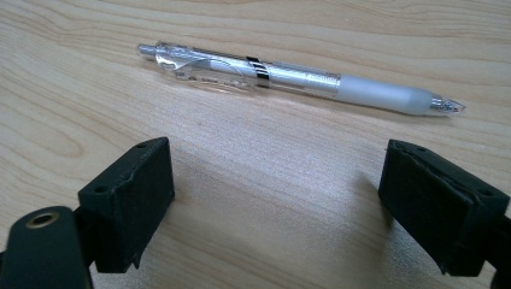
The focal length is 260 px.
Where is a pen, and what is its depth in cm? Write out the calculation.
Location: (198, 64)
Opposite edges: (143, 55), (462, 110)
Size in the image = sqrt((462 - 143)**2 + (110 - 55)**2) = 324 px
True size ~ 14.4 cm
Distance from the camera = focal length * true size / size in the image = 260 * 14.4 / 324 = 11.6 cm
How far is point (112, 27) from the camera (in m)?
0.141
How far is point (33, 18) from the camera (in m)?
0.143
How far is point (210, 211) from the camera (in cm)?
9.6
